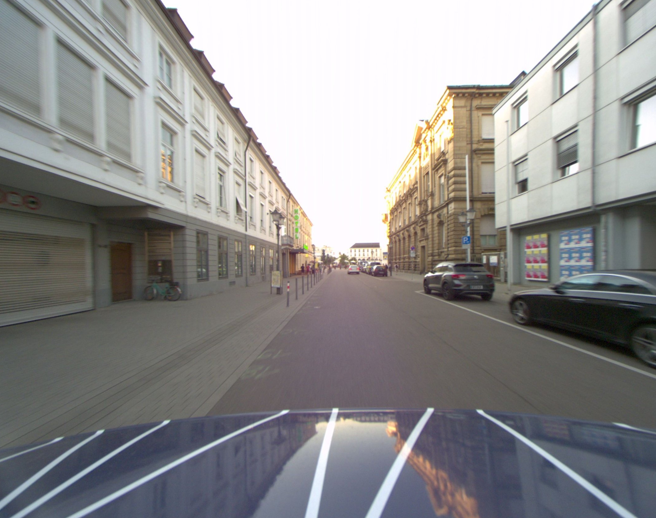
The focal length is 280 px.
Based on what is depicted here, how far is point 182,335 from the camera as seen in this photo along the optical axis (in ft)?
22.7

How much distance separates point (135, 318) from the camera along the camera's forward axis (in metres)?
9.22

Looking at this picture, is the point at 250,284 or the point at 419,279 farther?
the point at 419,279

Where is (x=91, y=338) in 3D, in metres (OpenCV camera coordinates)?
(-5.57, 1.89, 6.76)

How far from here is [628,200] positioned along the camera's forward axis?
977 cm

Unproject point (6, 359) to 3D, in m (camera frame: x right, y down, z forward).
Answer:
(-5.90, 1.87, 5.29)

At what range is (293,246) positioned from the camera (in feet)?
118

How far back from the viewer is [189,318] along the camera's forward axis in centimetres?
898

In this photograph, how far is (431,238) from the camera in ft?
104

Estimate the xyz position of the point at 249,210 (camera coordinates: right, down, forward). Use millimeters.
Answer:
(-5925, -3670, 21683)

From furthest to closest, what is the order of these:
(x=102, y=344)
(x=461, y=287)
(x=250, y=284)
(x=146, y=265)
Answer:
(x=250, y=284), (x=146, y=265), (x=461, y=287), (x=102, y=344)

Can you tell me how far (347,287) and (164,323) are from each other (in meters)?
12.9

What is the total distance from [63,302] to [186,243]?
4617 millimetres

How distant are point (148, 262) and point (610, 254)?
1930 cm

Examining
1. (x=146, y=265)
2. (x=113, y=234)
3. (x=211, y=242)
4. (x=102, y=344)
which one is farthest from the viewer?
(x=211, y=242)

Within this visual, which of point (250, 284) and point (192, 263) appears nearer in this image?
point (192, 263)

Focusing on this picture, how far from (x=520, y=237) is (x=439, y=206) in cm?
1267

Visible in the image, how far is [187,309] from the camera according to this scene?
10.8 m

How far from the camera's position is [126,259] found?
12.1 m

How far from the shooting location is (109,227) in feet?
36.4

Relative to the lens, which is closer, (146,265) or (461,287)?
(461,287)

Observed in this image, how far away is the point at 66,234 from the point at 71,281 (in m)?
1.52

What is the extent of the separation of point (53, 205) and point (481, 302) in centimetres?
1526
